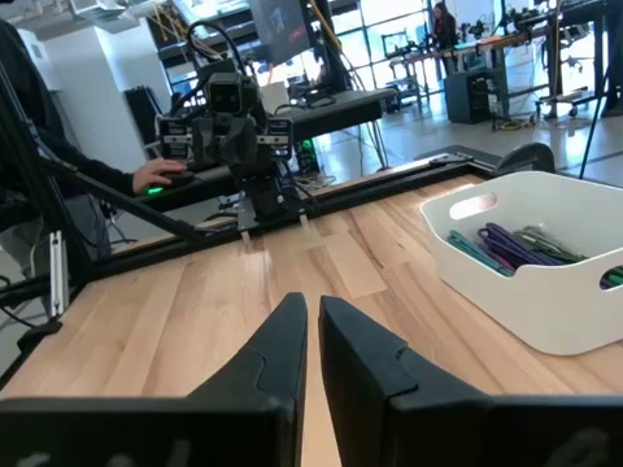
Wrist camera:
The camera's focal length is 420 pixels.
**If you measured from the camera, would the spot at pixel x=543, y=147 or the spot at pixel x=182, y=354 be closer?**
the spot at pixel x=182, y=354

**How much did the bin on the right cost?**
The photo doesn't show what the bin cost, so I can't tell.

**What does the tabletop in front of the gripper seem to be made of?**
It seems to be made of wood.

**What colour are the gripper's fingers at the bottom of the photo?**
Black or dark grey.

